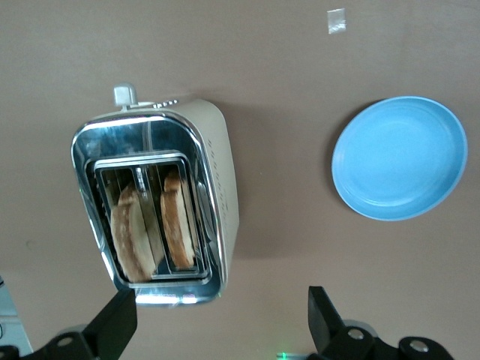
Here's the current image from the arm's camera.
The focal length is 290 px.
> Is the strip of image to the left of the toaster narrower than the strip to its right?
Yes.
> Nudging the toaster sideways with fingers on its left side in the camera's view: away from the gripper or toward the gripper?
Toward the gripper.
